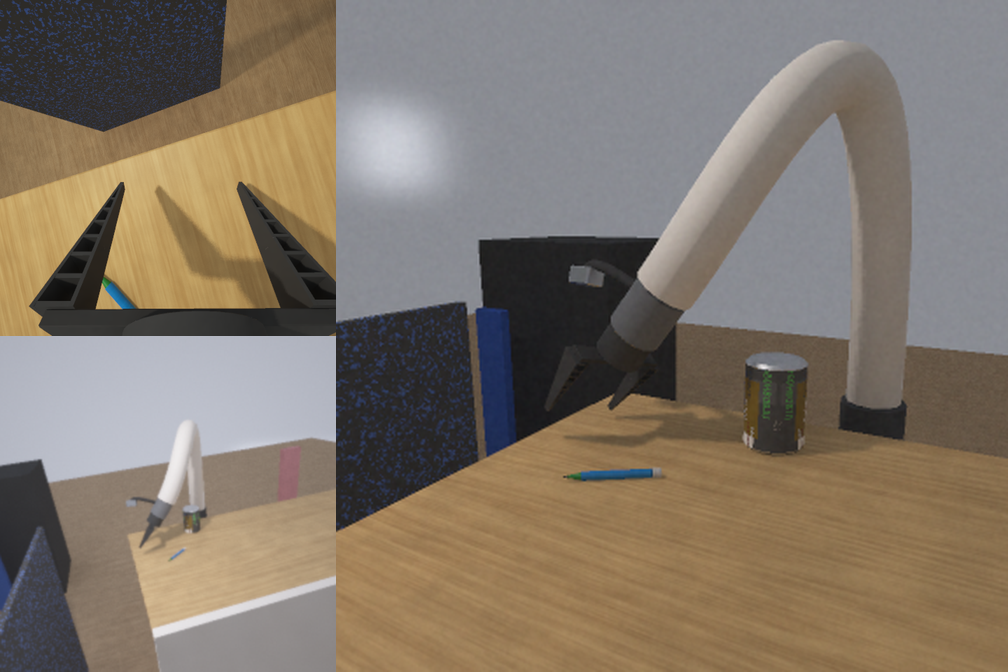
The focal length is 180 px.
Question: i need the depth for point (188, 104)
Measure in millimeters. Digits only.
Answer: 969

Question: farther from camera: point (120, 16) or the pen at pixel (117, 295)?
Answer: point (120, 16)

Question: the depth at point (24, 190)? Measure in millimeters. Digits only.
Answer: 1272

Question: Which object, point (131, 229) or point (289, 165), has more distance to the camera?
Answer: point (131, 229)

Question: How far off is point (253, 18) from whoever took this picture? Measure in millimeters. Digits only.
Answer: 879

